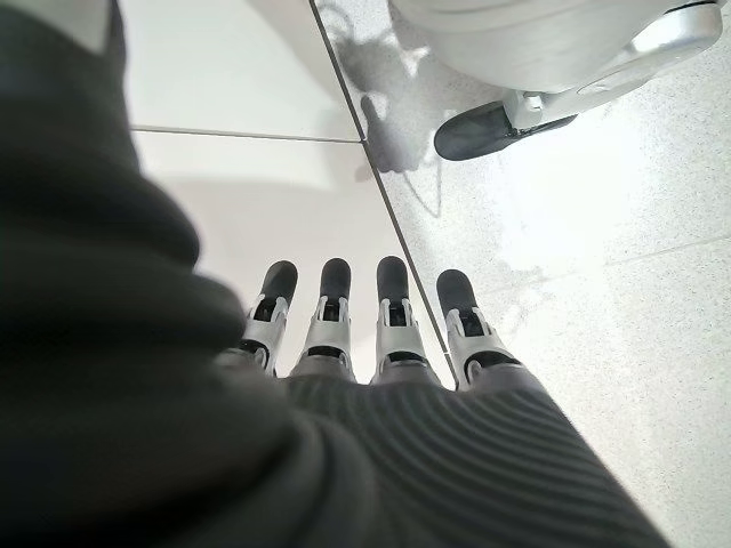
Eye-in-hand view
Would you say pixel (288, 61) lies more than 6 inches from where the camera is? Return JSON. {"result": true}
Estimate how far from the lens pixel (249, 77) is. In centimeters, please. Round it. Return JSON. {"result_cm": 29}
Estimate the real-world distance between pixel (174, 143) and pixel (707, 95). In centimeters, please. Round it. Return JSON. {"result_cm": 59}
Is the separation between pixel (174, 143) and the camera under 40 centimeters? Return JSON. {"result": true}
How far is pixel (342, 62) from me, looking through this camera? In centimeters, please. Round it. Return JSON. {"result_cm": 53}
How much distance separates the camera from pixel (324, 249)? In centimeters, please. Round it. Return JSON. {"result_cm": 32}
